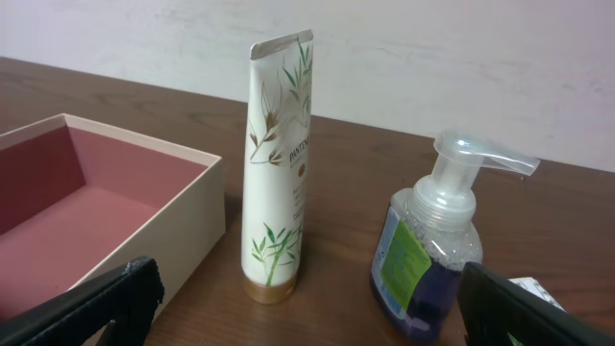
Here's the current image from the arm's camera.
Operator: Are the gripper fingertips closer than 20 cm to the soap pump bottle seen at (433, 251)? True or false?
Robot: True.
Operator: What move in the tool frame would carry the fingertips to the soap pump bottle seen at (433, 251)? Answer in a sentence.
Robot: Using the gripper's own axes, the move from the fingertips to the soap pump bottle seen at (433, 251) is 0.083 m to the right, 0.060 m down and 0.091 m forward.
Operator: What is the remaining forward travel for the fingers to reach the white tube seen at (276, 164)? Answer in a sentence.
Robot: The forward distance from the fingertips along the gripper's axis to the white tube seen at (276, 164) is 0.098 m.
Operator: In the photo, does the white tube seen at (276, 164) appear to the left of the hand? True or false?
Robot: True.
